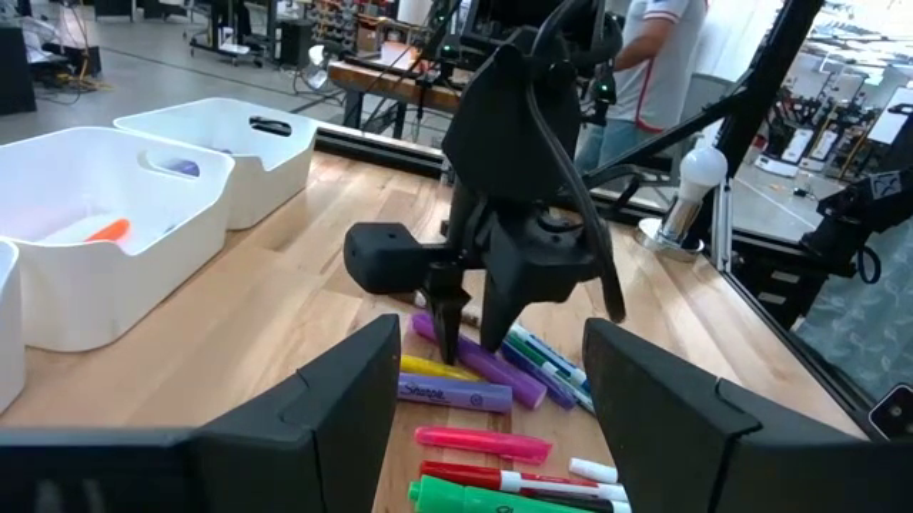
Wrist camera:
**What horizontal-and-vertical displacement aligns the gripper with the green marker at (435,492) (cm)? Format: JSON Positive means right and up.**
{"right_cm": -2.3, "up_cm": -14.2}

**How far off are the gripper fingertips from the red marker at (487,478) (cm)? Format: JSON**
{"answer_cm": 18.7}

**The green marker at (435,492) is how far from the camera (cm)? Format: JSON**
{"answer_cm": 24.2}

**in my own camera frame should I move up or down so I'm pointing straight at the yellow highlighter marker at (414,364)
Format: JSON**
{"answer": "down"}

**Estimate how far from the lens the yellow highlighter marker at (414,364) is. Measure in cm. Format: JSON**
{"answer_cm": 33.5}

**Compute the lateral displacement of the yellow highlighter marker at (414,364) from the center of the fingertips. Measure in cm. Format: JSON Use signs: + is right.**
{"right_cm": -4.3}

